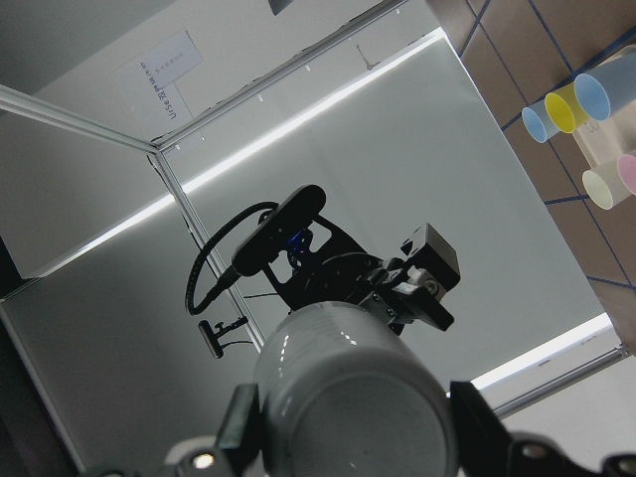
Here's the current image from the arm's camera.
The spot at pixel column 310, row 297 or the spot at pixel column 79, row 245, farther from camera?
The spot at pixel column 79, row 245
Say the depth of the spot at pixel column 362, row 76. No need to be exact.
8 feet
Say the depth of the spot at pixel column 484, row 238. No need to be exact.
8 feet
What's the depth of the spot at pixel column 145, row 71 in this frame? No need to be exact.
8 feet
